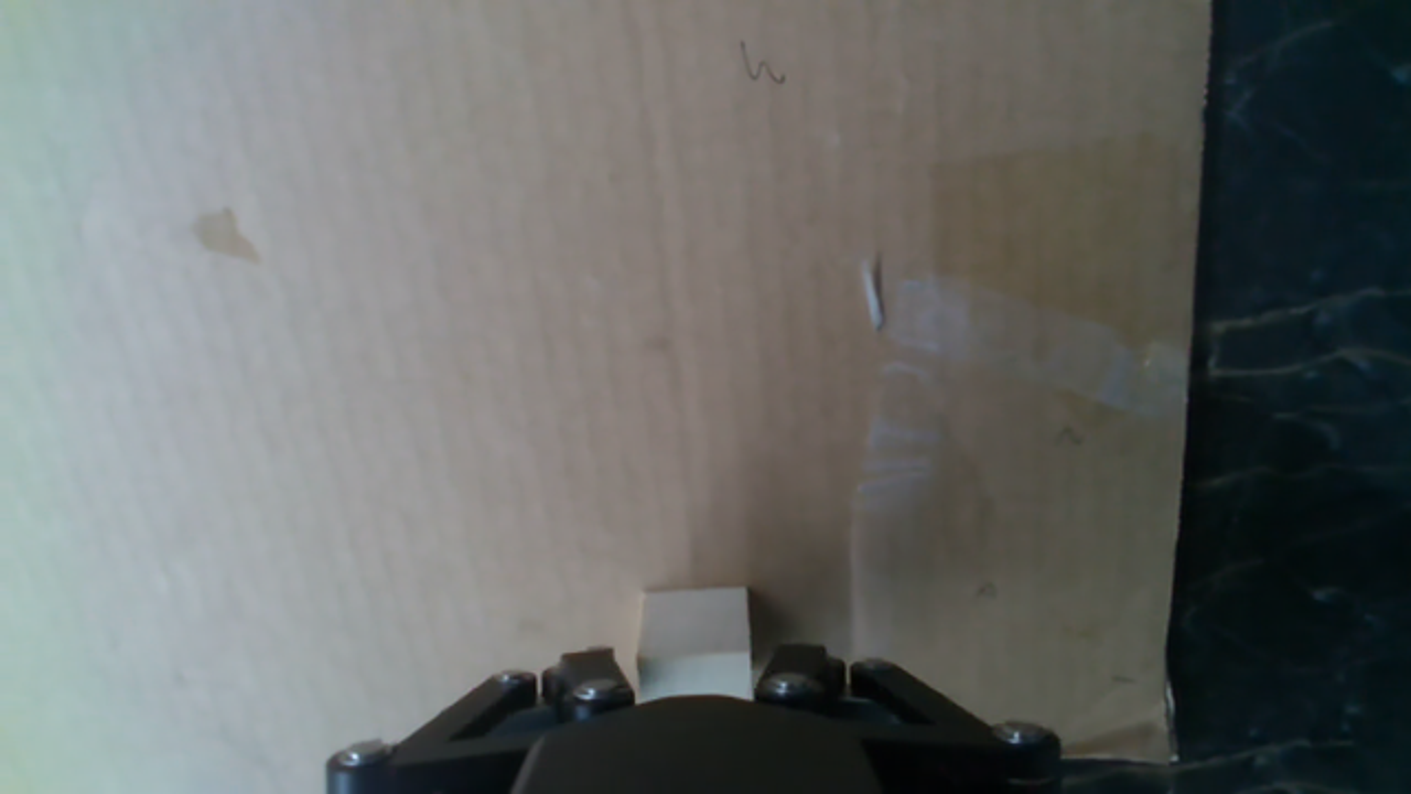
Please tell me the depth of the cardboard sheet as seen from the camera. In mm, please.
Somewhere near 259 mm.

